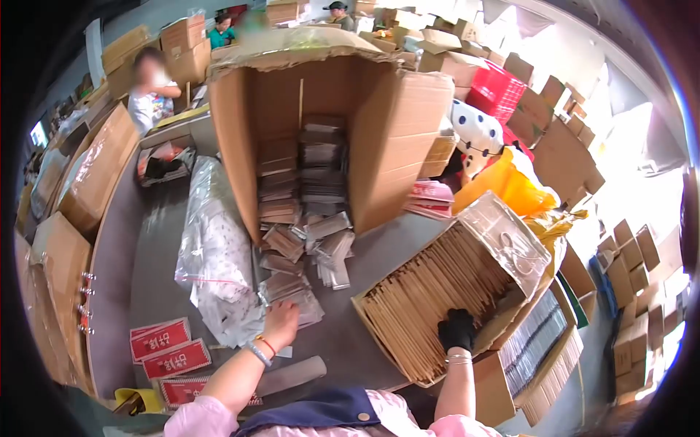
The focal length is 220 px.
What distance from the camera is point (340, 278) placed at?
0.593 meters

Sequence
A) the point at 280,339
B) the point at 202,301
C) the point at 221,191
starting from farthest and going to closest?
the point at 221,191
the point at 202,301
the point at 280,339

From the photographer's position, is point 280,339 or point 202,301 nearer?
point 280,339

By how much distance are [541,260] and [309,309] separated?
0.629 meters

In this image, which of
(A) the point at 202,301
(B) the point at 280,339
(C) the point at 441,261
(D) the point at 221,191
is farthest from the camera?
(C) the point at 441,261

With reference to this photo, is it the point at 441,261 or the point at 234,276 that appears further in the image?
the point at 441,261

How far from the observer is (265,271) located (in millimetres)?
566

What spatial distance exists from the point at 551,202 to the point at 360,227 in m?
0.830

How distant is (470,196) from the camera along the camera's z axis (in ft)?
2.789

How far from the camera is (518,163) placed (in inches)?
22.67

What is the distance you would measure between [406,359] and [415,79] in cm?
57.0

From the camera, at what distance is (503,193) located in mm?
685

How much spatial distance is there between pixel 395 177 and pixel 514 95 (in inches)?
85.43

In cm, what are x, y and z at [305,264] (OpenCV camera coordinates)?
(-14.1, 11.0, 59.2)

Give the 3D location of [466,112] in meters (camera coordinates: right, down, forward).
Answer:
(0.659, -0.680, 1.118)

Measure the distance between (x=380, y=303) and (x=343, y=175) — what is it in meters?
0.391

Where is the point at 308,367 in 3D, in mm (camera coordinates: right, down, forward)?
(-119, 346, 452)

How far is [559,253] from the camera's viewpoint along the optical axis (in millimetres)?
591

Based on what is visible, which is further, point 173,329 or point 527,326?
point 527,326

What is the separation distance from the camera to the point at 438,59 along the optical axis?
4.482 ft

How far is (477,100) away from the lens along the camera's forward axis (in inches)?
65.50

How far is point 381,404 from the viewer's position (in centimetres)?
26.2

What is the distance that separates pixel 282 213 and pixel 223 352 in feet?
1.408
